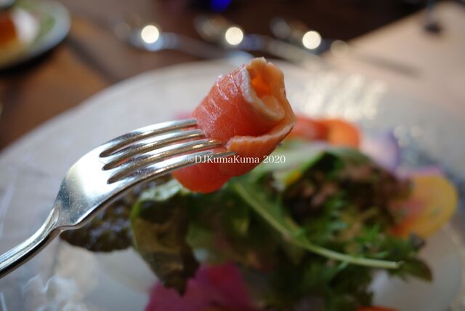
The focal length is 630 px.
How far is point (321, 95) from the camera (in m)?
0.378
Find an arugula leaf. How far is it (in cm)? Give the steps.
Pixel: (291, 227)
Edges: (229, 183), (396, 268)
Size in the image = sqrt((396 - 229)^2 + (268 - 183)^2) = 187 px
Real size: about 8.2 cm
Depth = focal length * real size / size in the image = 630 * 8.2 / 187 = 27.6 cm
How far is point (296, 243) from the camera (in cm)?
27.5
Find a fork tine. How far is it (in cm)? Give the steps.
Pixel: (168, 166)
Edges: (108, 182), (233, 151)
Size in the image = sqrt((233 - 108)^2 + (182 - 151)^2) = 129 px
Real size: about 4.6 cm
Depth = focal length * real size / size in the image = 630 * 4.6 / 129 = 22.5 cm
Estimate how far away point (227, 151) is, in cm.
22.6
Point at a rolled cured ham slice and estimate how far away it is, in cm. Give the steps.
Pixel: (241, 122)
Edges: (197, 191), (275, 65)
Size in the image = sqrt((275 - 197)^2 + (191 - 65)^2) = 148 px
Real size: about 5.3 cm
Depth = focal length * real size / size in the image = 630 * 5.3 / 148 = 22.6 cm
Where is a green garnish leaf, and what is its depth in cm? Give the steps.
Pixel: (164, 234)
Edges: (154, 188), (179, 291)
Size in the image = sqrt((179 - 154)^2 + (291 - 188)^2) = 106 px
Real size: about 4.4 cm
Depth = focal length * real size / size in the image = 630 * 4.4 / 106 = 26.2 cm
